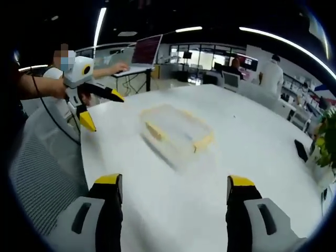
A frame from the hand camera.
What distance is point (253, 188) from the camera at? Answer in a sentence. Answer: That's 6.1 centimeters.
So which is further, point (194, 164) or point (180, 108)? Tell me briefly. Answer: Looks like point (180, 108).
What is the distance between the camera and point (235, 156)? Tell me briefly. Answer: Depth: 26.3 centimeters.
